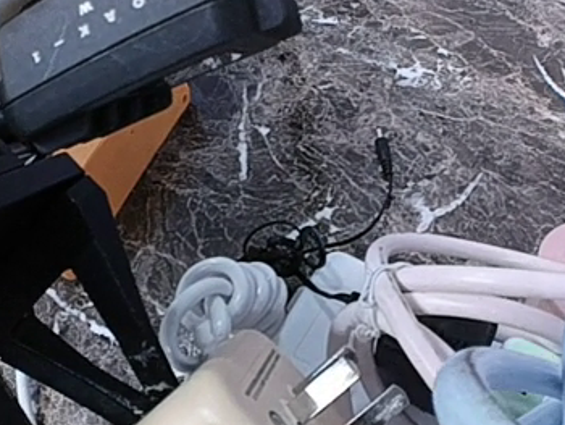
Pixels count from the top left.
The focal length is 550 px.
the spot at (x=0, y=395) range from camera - 9.2 centimeters
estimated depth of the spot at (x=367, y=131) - 34.8 centimeters
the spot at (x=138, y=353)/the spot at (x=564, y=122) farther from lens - the spot at (x=564, y=122)
